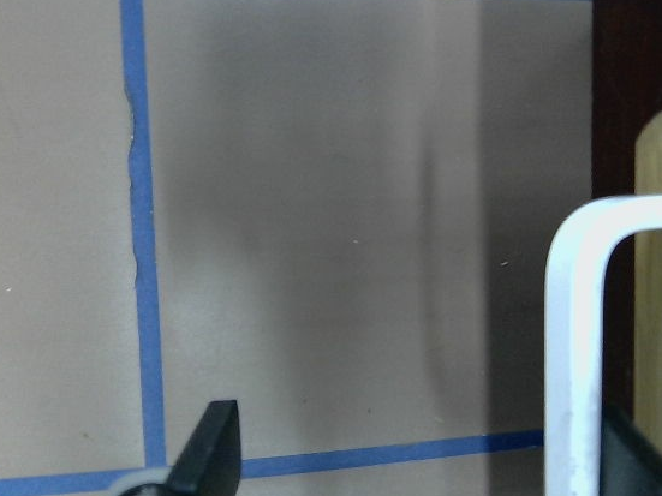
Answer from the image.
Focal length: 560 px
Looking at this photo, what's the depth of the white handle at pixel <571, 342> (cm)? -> 13.0 cm.
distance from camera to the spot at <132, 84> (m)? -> Approximately 0.262 m.
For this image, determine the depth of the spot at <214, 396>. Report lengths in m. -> Estimated at 0.285 m.
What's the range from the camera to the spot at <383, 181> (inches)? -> Close to 11.2 in.
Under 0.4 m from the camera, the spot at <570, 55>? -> Yes
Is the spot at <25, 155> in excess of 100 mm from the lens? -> Yes
